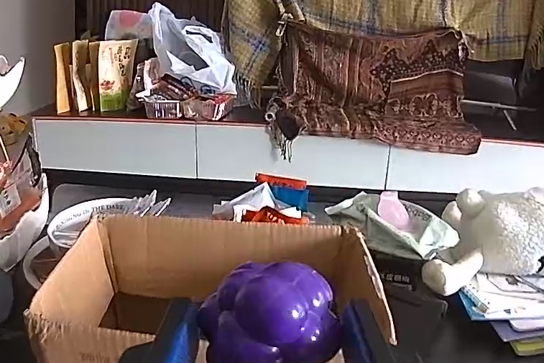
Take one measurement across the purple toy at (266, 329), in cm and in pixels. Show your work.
Actual size ~ 3.6 cm
Edge pixels: (201, 330), (339, 328)
Size in the image = sqrt((339 - 201)**2 + (330 - 328)**2) = 138 px
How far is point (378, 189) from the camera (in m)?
1.48
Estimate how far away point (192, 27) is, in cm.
152.4
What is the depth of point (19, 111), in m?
2.97
